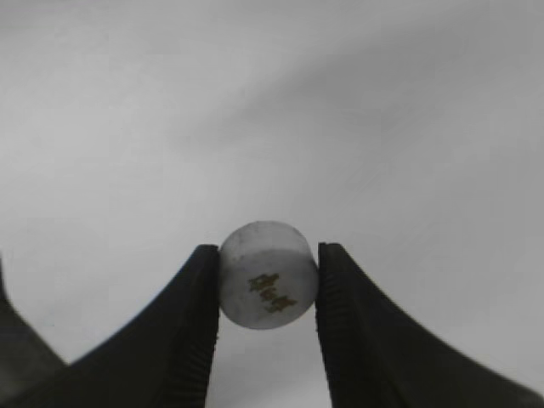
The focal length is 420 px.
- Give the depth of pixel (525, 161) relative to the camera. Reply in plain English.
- Roughly 11.5 in.
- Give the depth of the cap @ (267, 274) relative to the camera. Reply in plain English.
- Roughly 4.6 in.
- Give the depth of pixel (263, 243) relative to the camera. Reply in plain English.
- Roughly 4.6 in.
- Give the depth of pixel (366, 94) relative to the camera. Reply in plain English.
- Roughly 10.8 in.
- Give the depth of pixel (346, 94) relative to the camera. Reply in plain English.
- Roughly 10.7 in.
